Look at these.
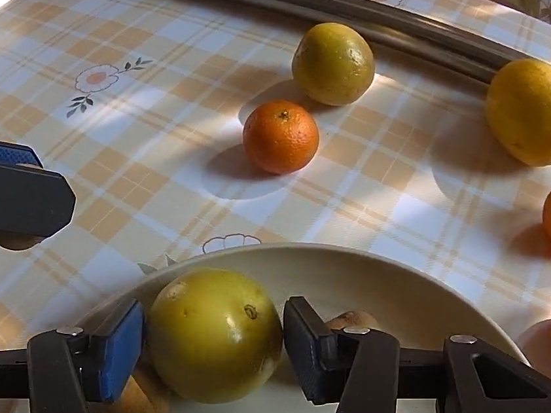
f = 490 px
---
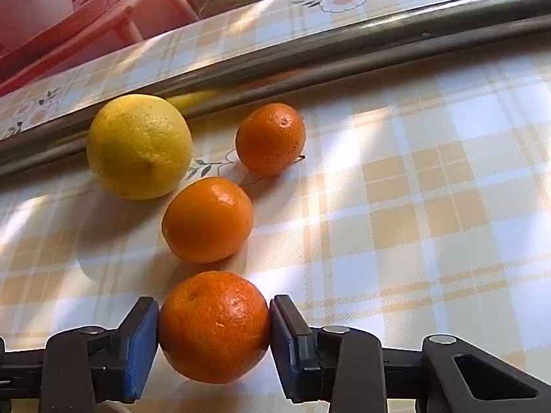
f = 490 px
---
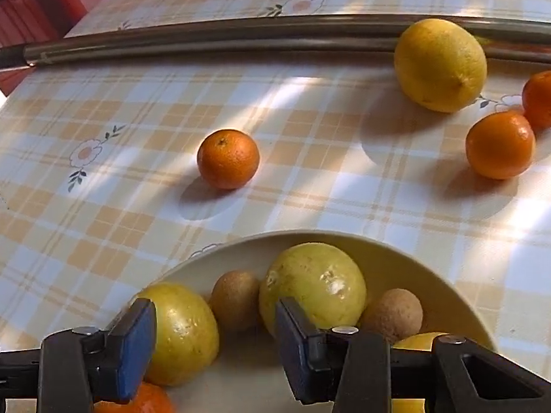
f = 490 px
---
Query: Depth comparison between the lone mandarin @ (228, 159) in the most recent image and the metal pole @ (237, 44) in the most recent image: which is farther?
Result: The metal pole
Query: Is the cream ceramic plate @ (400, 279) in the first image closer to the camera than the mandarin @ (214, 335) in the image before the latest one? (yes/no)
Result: No
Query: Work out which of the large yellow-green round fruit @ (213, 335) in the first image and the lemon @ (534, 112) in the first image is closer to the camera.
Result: The large yellow-green round fruit
